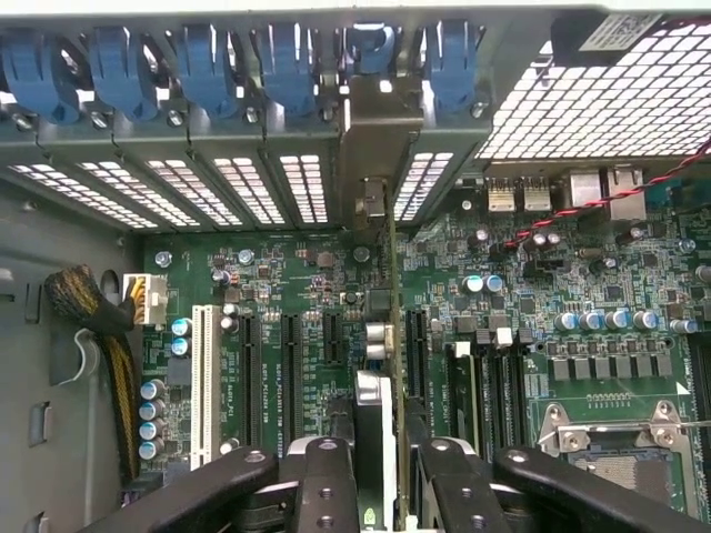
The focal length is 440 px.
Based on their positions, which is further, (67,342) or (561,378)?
(561,378)

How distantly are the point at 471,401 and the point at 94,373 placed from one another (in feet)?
0.553

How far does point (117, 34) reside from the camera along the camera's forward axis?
9.9 centimetres

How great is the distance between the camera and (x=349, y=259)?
222 mm

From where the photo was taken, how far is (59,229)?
0.166 m

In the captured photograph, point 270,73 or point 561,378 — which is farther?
point 561,378

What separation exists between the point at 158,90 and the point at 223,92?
19mm

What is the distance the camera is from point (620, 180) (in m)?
0.201

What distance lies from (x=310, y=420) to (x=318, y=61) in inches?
6.33

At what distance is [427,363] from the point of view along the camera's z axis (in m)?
0.212

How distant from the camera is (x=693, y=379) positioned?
21.8 cm

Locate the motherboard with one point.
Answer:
[299,289]

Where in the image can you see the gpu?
(383, 333)

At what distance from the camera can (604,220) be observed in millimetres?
205

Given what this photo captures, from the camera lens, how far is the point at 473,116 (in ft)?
0.387

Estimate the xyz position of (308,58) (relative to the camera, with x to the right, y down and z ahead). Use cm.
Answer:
(-1.1, -5.1, 10.5)

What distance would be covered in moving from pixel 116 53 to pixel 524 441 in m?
0.220

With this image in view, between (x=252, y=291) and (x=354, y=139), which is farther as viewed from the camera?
(x=252, y=291)

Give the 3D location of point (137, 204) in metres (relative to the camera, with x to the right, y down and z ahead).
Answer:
(-0.086, -0.027, 0.173)

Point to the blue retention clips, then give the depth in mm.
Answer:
[290, 61], 102 mm
